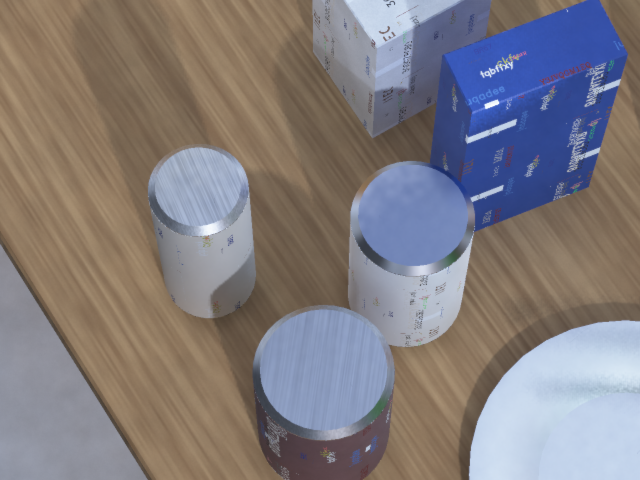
Is the box at (528, 110) more distant from the camera than 2.7 m? Reply YES or NO.
NO.
Determine whether the spot at pixel (23, 344) is positioned farther from the camera than the spot at pixel (282, 442). Reply YES or NO.
YES.
Roughly how far is the can at (323, 394) from the box at (528, 110) in the actual scene?
0.183 m.
Using depth, how far is the spot at pixel (282, 442) from the spot at pixel (252, 426)?
0.087 m.
Report the depth value at the can at (323, 394).
1.071 m.
How far does the camera sit from the spot at pixel (209, 430)?
1.178 m.
What's the z-distance of the spot at pixel (252, 426) from the camera?
1.179 m.
how far the spot at pixel (23, 344) from the spot at pixel (546, 365)
0.968 m.
